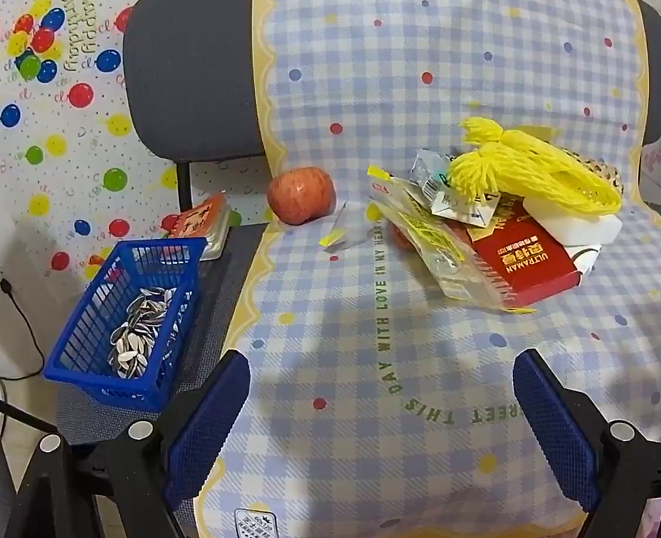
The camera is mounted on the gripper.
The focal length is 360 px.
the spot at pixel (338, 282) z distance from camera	35.0 cm
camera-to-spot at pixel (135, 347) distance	28.6 cm
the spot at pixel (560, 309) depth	26.8 cm
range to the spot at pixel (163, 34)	36.2 cm
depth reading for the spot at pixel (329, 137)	43.3 cm
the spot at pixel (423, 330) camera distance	28.3 cm
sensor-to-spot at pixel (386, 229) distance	40.6 cm
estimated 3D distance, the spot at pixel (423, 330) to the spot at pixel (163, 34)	46.9 cm
